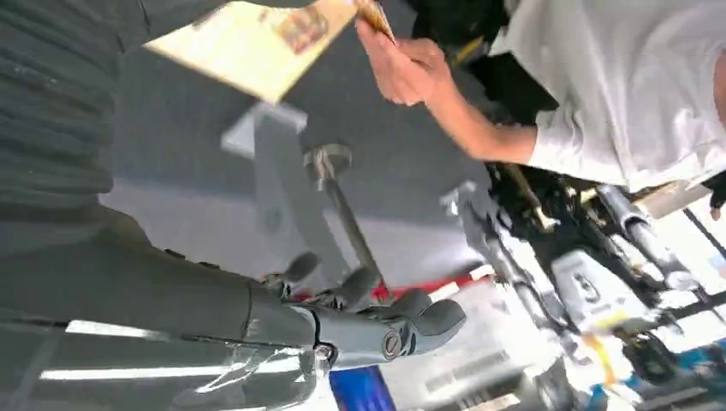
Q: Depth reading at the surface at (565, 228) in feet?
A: 6.0 feet
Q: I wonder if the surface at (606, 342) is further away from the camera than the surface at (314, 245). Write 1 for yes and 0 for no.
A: 1
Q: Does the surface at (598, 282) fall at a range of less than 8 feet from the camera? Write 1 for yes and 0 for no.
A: 1
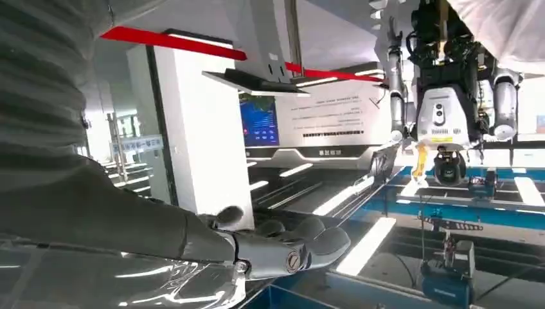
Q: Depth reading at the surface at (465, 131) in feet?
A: 5.6 feet
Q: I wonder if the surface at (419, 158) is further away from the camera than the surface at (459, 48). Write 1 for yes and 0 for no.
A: 1
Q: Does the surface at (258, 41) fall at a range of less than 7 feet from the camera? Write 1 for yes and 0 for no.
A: 1
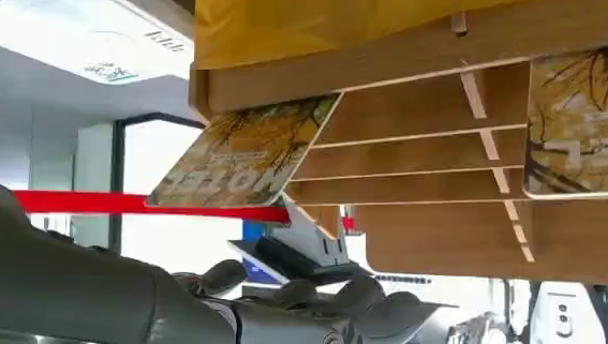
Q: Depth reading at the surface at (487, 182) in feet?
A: 0.7 feet
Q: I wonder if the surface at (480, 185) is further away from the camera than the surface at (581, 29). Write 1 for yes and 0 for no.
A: 1
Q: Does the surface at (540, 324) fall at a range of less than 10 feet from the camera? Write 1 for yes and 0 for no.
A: 1
